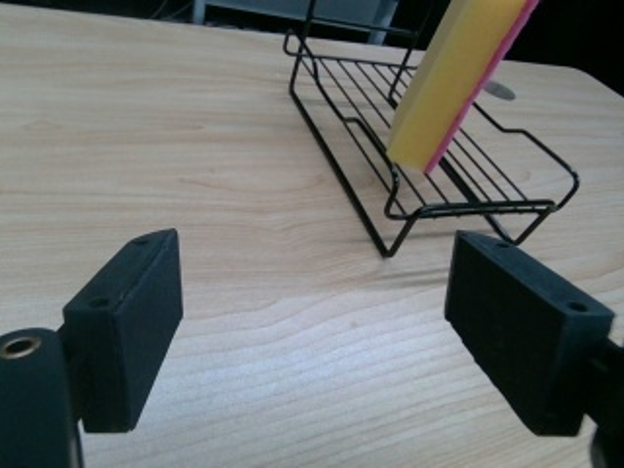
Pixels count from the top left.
Estimate the distance between the camera and point column 22, row 158. Measure in centimetres.
22.9 cm
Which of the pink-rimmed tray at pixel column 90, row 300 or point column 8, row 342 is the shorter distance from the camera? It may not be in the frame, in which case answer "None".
None
How far is point column 116, row 371 away from the rack at pixel column 486, row 184, in centimetres? It may not be in the frame, in which case answer "None".
34.6 cm
